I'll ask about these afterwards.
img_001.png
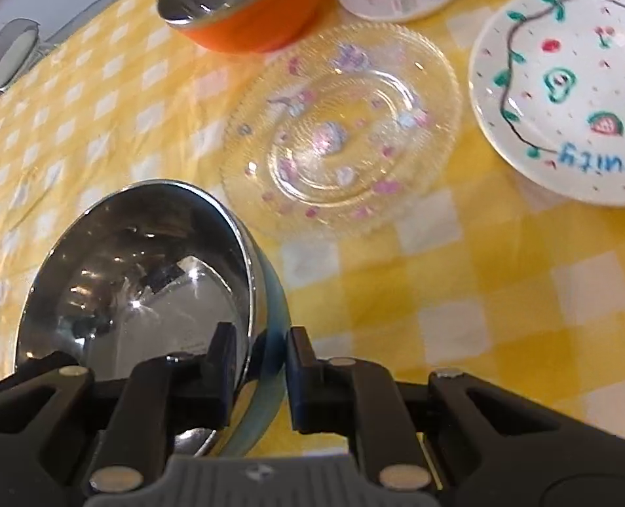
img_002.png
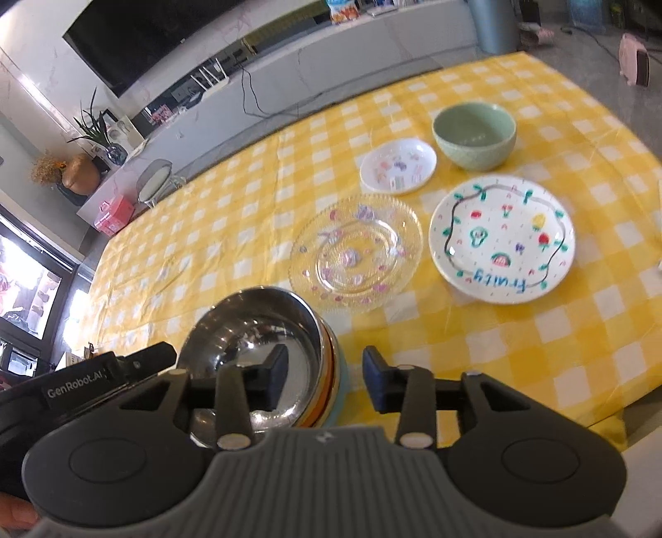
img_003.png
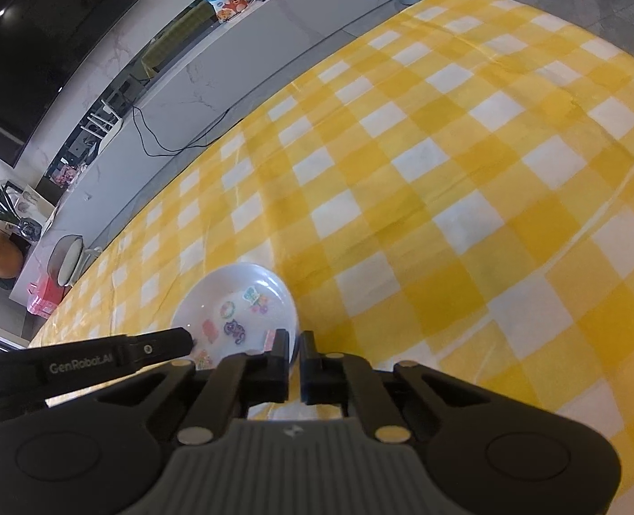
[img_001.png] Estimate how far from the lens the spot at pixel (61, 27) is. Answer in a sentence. The spot at pixel (61, 27) sits about 159.0 cm away.
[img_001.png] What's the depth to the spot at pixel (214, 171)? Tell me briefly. Estimated at 30.5 cm.
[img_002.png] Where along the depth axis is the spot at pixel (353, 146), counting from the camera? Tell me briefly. Approximately 41.8 cm.
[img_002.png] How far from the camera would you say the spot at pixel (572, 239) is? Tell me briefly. Depth: 20.9 cm.
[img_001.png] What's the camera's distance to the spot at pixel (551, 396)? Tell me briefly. Approximately 17.5 cm.
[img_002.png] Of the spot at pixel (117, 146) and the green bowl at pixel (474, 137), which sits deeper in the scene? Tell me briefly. Looks like the spot at pixel (117, 146).
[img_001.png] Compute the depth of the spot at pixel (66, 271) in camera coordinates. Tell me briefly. 18.4 cm or so.
